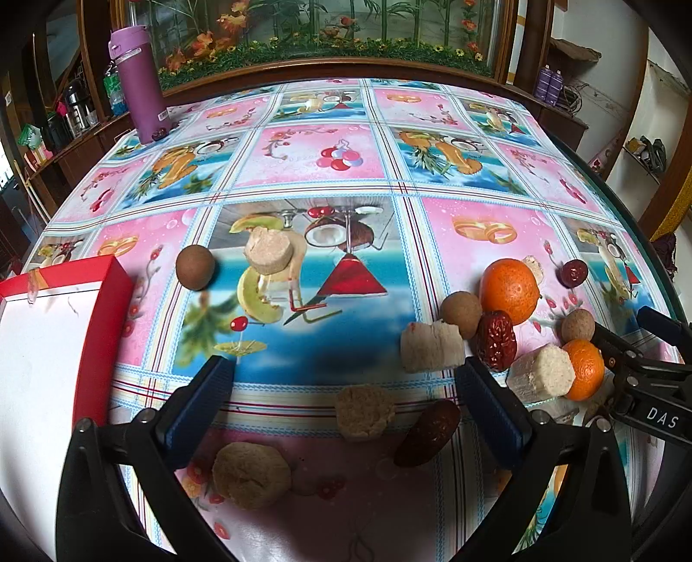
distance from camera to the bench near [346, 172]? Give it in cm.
19.6 cm.
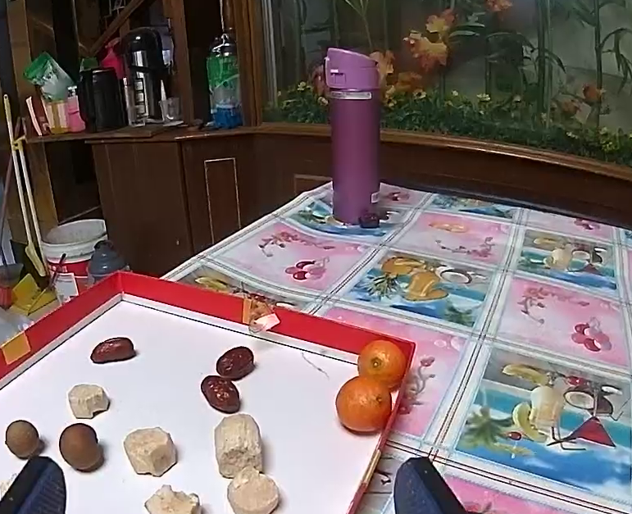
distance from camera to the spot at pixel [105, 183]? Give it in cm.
169.9 cm.
